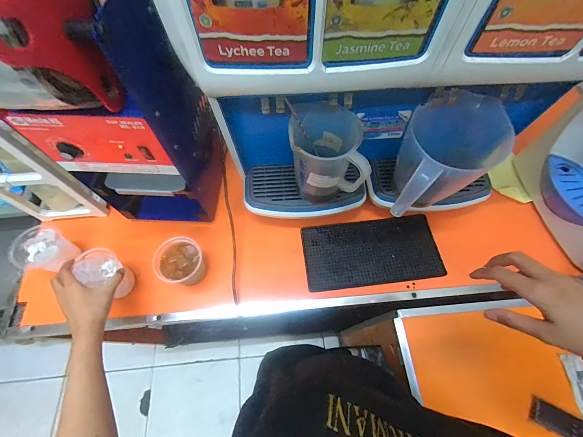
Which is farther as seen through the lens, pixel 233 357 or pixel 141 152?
pixel 233 357

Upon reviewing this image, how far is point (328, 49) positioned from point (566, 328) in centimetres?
34.8

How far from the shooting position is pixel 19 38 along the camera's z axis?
22.7cm

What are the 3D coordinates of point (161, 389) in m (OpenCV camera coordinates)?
(-0.597, 0.782, 1.278)

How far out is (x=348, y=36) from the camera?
0.896 ft

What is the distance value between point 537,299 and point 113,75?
0.525 m

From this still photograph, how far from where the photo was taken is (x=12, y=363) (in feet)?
4.797

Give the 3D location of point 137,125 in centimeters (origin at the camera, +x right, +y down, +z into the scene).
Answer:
(-20.5, -12.4, 37.2)

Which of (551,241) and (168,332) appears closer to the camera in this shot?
(551,241)

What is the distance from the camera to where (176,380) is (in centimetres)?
129.1

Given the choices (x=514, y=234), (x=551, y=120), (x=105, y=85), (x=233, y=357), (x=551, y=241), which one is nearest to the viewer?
(x=105, y=85)

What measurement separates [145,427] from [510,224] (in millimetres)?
1555

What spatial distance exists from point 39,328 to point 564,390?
100.7 centimetres

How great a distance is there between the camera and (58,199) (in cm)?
63.0

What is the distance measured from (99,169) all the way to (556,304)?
24.79 inches

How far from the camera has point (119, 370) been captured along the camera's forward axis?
4.110ft

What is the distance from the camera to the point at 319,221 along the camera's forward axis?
64.7cm

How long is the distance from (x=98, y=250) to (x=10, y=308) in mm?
267

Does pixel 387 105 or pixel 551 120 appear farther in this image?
pixel 551 120

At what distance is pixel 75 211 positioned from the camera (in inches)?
25.91

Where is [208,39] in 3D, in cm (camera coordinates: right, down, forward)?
(-8.1, -17.4, 27.2)

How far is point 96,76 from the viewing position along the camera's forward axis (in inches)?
12.34

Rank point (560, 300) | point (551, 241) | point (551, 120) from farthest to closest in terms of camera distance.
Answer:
point (551, 241), point (551, 120), point (560, 300)
